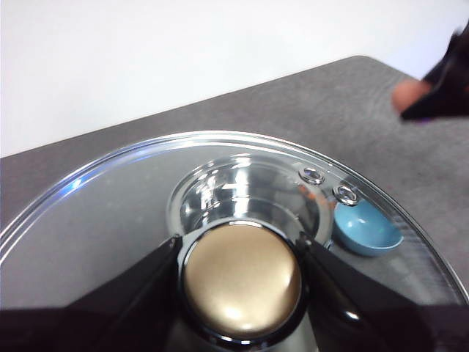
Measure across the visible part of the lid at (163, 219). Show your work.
Actual size ≈ 20.3 cm
Endpoints: (14, 221), (408, 216)
Size in pixels = sqrt((408 - 14)^2 + (221 - 216)^2) = 394 px
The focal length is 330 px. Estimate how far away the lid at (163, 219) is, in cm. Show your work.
Depth = focal length * actual size / size in pixels = 330 * 20.3 / 394 = 17.0 cm
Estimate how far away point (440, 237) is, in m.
0.602
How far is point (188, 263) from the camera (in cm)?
10.6
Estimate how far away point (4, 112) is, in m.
0.728
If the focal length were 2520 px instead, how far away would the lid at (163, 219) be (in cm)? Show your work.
Depth = focal length * actual size / size in pixels = 2520 * 20.3 / 394 = 129.8 cm
